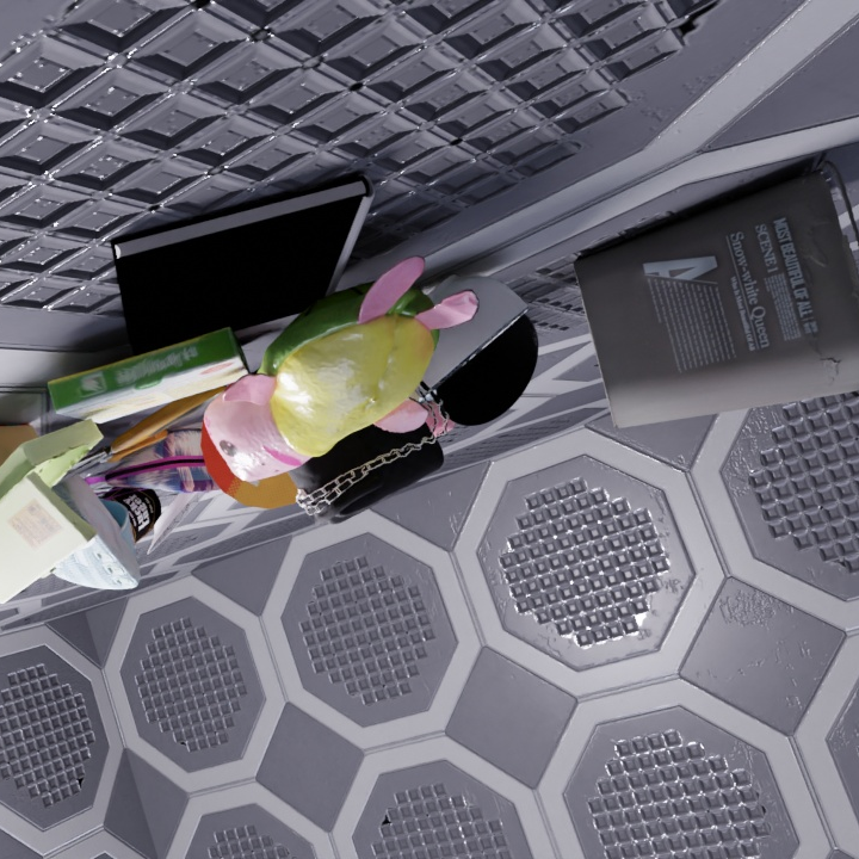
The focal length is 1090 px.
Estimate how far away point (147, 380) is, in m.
0.807
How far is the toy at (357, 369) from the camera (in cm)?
77.9
